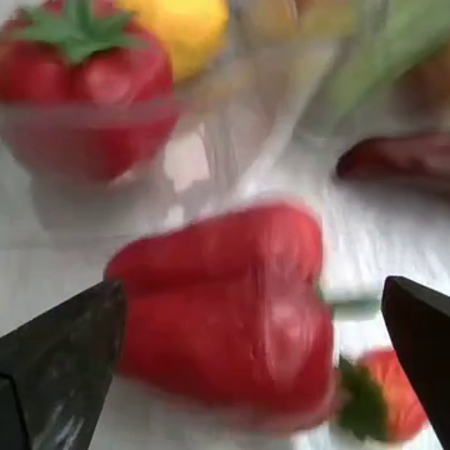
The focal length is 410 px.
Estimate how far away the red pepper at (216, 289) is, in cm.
11.9
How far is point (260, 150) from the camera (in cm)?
22.5
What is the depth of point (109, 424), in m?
0.149
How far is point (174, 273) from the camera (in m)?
0.122
